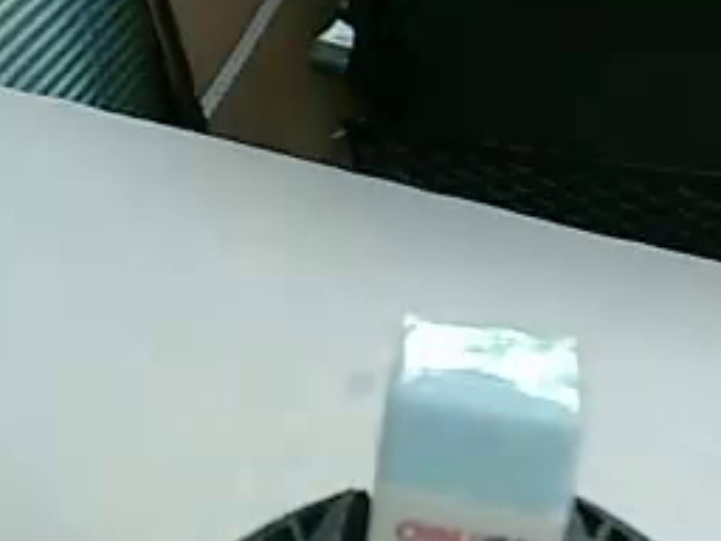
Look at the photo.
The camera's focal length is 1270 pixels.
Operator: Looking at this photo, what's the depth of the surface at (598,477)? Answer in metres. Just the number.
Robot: 0.495
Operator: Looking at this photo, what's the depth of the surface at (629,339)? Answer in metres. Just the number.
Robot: 0.548
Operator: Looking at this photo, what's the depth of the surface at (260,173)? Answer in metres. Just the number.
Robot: 0.625
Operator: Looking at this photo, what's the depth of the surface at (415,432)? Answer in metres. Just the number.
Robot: 0.118
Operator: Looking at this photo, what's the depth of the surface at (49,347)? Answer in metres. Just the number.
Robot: 0.544
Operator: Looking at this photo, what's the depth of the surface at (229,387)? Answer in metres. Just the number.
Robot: 0.531
